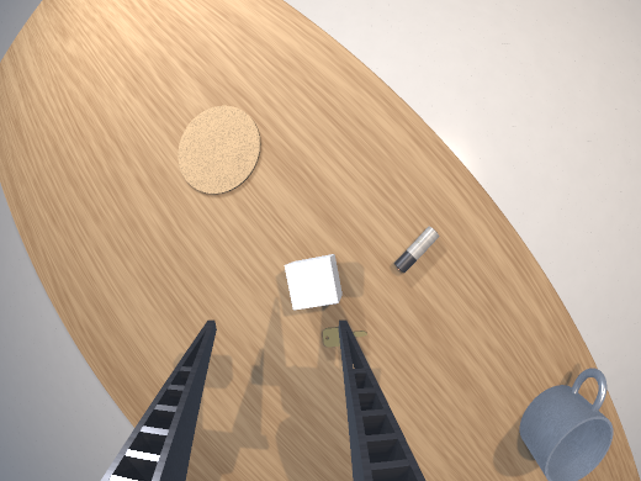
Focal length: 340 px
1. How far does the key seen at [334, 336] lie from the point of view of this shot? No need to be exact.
around 33 centimeters
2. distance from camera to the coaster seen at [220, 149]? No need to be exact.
around 35 centimeters
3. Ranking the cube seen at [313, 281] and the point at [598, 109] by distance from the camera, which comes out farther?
the point at [598, 109]
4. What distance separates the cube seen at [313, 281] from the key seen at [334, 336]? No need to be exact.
around 7 centimeters
